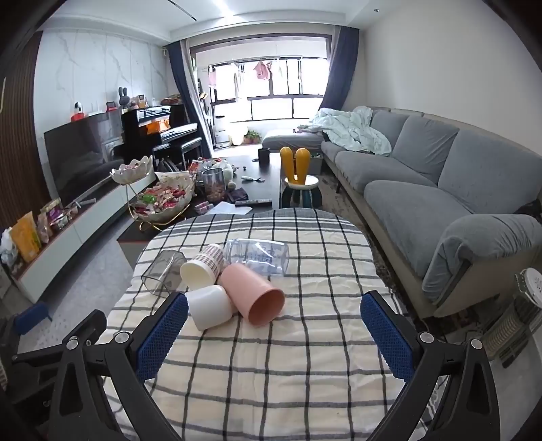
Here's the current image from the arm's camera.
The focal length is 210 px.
Which is at less depth: the white cup located at (211, 307) or the paper cup located at (200, 271)? white cup
Give me a length estimate for the pink cup located at (243, 284). Report lengths in metres. Number only. 0.117
What depth would a depth sensor at the camera report for the pink cup located at (243, 284)? Report lengths in metres. Number only. 0.317
